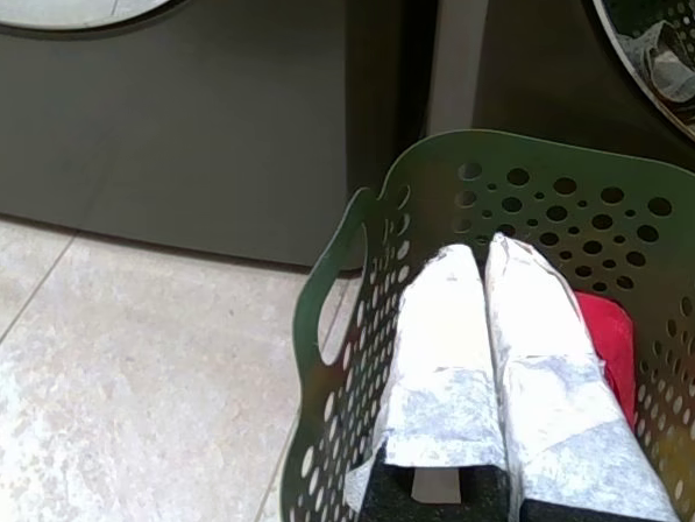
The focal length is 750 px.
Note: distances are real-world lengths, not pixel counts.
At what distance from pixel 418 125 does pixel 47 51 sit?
0.357 meters

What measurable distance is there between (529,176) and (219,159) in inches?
12.94

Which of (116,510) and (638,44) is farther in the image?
(116,510)

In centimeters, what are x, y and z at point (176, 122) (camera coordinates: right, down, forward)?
(-16.9, -13.7, 76.9)

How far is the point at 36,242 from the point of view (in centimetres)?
96.2

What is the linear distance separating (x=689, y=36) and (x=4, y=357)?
0.752 metres

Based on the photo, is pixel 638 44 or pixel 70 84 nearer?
pixel 638 44

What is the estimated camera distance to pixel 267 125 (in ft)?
2.453

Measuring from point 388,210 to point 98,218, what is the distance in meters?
0.453

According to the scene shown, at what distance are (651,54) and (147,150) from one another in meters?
0.511

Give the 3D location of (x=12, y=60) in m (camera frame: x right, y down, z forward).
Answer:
(-0.319, -0.191, 0.754)

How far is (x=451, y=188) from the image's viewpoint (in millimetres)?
654

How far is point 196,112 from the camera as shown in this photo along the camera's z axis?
29.63 inches

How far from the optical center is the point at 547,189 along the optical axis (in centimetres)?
63.6

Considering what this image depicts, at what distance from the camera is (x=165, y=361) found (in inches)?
33.53

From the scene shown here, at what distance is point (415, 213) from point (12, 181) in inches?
20.24

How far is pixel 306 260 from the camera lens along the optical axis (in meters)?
0.900

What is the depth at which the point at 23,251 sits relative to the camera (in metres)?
0.953

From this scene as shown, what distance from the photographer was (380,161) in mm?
784

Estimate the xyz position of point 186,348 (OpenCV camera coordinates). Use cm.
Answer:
(-18.0, 9.9, 86.1)
